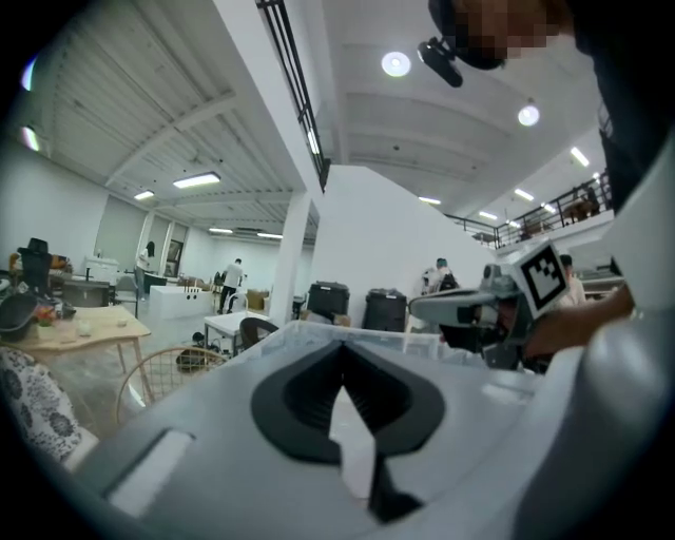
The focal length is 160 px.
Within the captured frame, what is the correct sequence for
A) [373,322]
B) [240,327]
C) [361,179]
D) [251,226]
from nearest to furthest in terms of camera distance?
[240,327] → [373,322] → [361,179] → [251,226]

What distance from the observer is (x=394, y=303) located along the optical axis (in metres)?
2.120

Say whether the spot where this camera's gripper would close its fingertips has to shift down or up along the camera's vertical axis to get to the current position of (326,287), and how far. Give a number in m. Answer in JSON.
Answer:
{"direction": "down", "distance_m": 0.265}

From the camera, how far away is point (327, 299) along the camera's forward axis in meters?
2.134

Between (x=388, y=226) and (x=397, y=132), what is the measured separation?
12.966 feet

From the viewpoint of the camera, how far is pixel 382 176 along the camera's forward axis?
3.252 metres

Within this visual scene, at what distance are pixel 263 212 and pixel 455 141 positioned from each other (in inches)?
257.51

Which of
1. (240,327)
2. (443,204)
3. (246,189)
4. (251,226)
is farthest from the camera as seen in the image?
(443,204)

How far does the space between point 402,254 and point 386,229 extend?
58.7 cm

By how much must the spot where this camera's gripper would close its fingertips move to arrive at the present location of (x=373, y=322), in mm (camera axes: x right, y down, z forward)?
(496, 779, 2056)

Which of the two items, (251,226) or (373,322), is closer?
(373,322)

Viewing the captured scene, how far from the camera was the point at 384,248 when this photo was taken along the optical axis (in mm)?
2971

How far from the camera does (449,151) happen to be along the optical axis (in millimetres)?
4278

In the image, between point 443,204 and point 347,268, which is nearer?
point 347,268

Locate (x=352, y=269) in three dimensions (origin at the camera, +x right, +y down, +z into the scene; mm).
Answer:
(263, 98, 2930)

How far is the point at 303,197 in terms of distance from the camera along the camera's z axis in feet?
7.453

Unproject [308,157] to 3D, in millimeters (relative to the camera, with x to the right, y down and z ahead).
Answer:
(-434, -1538, 2018)

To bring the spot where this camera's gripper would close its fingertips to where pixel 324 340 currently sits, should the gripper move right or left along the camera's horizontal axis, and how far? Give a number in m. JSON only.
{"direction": "left", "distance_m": 0.060}

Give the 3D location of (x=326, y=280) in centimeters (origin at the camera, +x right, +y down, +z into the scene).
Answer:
(-22.6, 29.3, 291.8)

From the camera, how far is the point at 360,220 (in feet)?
10.110

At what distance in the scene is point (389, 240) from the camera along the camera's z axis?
117.70 inches

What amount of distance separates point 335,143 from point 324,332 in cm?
531.3

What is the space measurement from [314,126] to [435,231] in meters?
3.155

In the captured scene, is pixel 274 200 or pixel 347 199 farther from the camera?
pixel 347 199

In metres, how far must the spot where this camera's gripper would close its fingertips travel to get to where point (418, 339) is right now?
0.571

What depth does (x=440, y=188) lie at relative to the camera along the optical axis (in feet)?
20.649

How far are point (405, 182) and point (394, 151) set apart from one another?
1923mm
